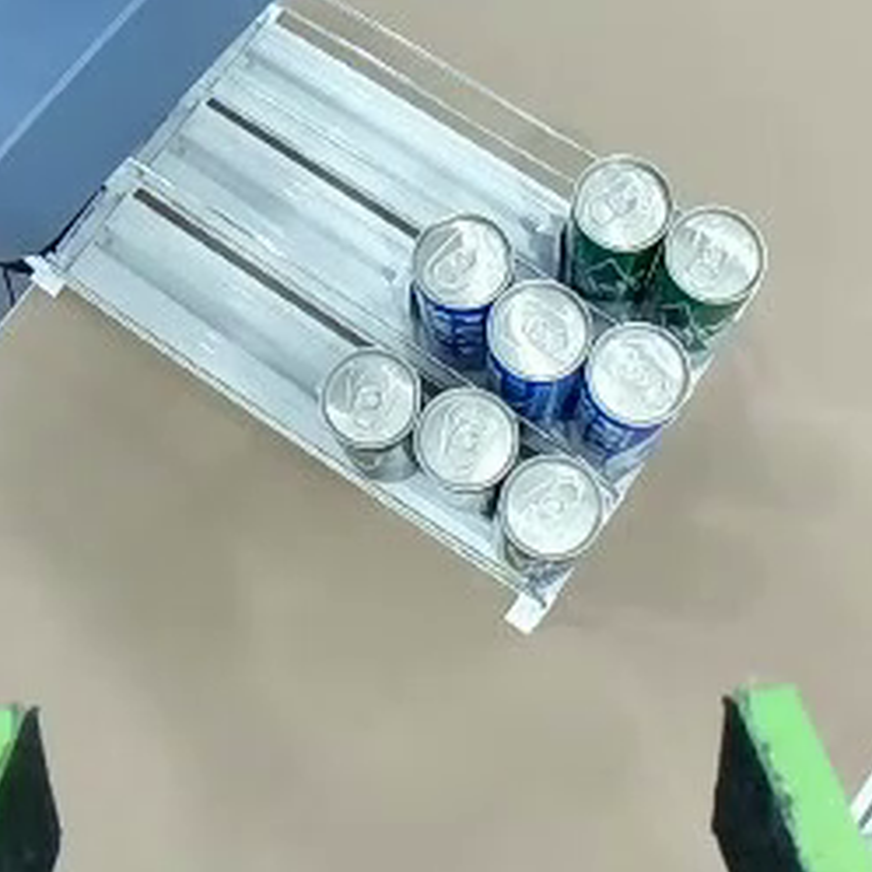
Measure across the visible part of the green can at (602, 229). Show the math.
True size ≈ 4.8 cm
Opposite edges: (567, 222), (660, 241)
Apparent size = √((660 - 567)² + (241 - 222)²) = 95 px
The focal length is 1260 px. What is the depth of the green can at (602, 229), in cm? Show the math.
Depth = focal length · true size / apparent size = 1260 · 4.8 / 95 = 63.7 cm
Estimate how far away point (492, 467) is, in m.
0.612
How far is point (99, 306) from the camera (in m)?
0.780
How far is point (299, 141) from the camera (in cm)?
79.7
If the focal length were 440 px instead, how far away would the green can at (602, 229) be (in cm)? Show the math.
Depth = focal length · true size / apparent size = 440 · 4.8 / 95 = 22.2 cm
